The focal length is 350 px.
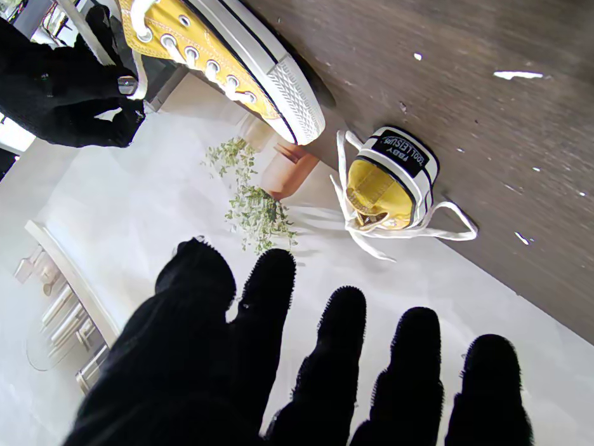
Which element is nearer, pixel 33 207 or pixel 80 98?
pixel 80 98

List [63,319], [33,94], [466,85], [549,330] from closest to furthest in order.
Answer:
[466,85], [33,94], [549,330], [63,319]

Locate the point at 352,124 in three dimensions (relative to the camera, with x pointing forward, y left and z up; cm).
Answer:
(35.3, -5.6, 9.8)

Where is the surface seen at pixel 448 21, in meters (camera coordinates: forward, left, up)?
(0.149, -0.064, 0.084)

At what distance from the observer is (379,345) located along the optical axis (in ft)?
1.723

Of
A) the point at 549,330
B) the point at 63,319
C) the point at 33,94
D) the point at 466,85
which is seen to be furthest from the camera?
the point at 63,319

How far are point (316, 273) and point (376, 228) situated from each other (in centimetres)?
27.0

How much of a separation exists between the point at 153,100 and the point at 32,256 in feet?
1.507

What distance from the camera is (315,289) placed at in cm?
57.8

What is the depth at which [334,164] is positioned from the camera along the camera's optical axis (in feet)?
1.899

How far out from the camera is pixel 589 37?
0.366ft

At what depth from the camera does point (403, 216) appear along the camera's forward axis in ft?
0.979

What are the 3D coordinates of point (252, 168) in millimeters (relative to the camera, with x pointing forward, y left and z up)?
(673, 84, 104)

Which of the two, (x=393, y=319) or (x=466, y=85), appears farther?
(x=393, y=319)

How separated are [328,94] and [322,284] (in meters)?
0.334

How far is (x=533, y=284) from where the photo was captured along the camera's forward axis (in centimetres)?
39.0

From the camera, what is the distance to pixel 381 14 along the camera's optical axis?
176mm

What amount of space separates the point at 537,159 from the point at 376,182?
4.42 inches

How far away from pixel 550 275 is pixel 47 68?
1.469 ft

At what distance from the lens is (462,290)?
0.500 metres

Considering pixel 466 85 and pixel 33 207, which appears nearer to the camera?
pixel 466 85

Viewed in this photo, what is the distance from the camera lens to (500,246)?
355mm

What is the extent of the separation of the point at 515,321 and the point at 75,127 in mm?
560
